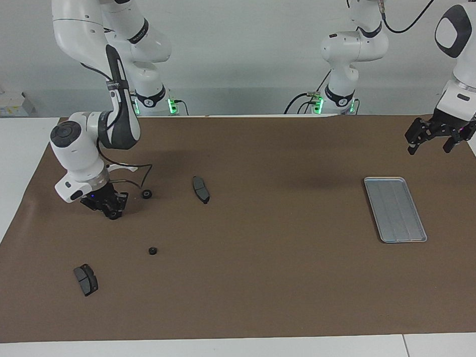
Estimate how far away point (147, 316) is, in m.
0.804
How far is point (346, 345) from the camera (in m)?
0.773
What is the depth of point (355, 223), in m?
0.971
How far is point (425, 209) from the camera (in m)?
1.007
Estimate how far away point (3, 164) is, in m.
1.080
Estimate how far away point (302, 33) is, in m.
1.634
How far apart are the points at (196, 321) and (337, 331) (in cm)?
36.4
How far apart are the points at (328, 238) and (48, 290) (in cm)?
79.9
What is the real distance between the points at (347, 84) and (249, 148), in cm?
48.5
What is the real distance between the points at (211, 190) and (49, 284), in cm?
52.3
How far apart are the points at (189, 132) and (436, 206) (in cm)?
90.3
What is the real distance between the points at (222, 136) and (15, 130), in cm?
78.2
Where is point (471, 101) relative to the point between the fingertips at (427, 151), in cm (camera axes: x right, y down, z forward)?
-2.8, -7.9, -18.9
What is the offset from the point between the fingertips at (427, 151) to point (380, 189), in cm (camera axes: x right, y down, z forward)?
0.0, 10.6, 27.2
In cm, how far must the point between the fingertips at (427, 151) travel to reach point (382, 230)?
29.5
